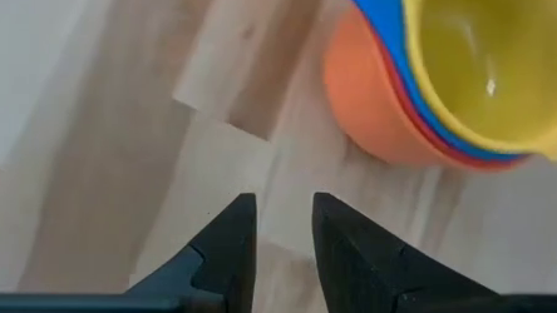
Q: Tell me which of the surface at 429,264 and the surface at 447,75 sits nearer to the lens.
A: The surface at 429,264.
Q: Compute the norm of the vector from the surface at 541,103 to the surface at 157,241. Answer in centimeters. Round it.
A: 15 cm.
Q: Estimate the camera's range to the surface at 154,66. Answer in centimeters. Round it.
A: 16 cm.
Q: Estimate the distance that separates the surface at 402,128 and the surface at 154,66. Answer in centimeters. Round it.
A: 10 cm.
Q: Give me the direct distance from the surface at 429,264 to the surface at 447,75. Answer in centimeters. Round it.
A: 12 cm.
